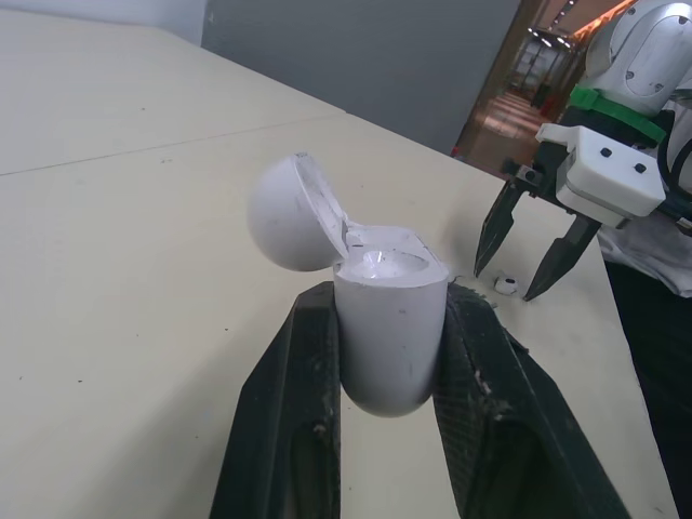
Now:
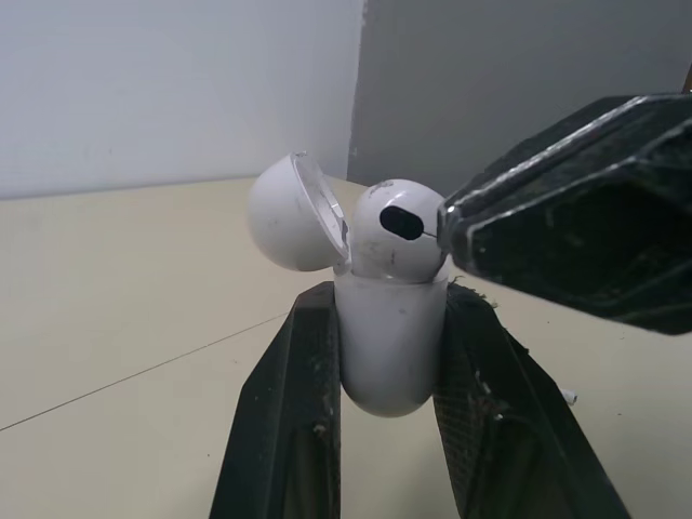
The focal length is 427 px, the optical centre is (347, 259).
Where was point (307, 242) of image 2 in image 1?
moved
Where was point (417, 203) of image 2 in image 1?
moved
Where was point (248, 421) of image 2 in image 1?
on the gripper
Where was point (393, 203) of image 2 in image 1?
moved
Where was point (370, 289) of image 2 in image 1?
moved
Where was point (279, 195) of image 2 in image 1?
moved
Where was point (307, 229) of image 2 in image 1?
moved
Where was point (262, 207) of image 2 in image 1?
moved
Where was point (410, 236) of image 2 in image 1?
moved
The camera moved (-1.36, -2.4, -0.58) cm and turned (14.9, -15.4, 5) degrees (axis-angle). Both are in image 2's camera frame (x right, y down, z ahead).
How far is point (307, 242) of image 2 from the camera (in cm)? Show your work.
Same point in image 1: it moved, so can't triangulate
Depth by eye ≈ 7.5 cm
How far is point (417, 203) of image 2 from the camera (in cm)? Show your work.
Same point in image 1: it moved, so can't triangulate
Depth by eye ≈ 6.8 cm
